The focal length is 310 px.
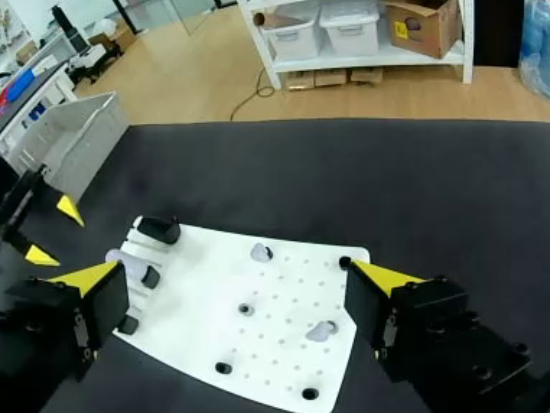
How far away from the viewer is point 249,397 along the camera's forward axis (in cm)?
22.9

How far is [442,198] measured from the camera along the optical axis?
0.931 feet

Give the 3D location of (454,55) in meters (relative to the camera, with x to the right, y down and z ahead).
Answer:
(0.946, -0.721, 1.231)

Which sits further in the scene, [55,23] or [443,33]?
[55,23]

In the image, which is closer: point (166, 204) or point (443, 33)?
point (166, 204)

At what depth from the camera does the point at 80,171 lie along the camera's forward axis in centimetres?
46.1

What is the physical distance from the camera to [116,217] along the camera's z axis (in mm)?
416

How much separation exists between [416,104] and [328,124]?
4.036ft

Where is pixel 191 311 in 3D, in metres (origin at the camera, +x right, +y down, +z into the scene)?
(-0.082, 0.109, 0.292)

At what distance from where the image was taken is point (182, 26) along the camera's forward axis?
3.071 metres

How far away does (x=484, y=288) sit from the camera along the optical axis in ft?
0.729

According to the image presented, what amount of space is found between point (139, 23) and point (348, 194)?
455.7cm

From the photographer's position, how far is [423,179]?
0.994ft

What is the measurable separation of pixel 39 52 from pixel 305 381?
4555 millimetres

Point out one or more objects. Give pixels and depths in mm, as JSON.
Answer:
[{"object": "board", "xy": [280, 306], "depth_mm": 271}]

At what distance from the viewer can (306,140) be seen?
388mm

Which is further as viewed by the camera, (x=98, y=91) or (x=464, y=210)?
(x=98, y=91)

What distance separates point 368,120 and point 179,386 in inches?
14.86
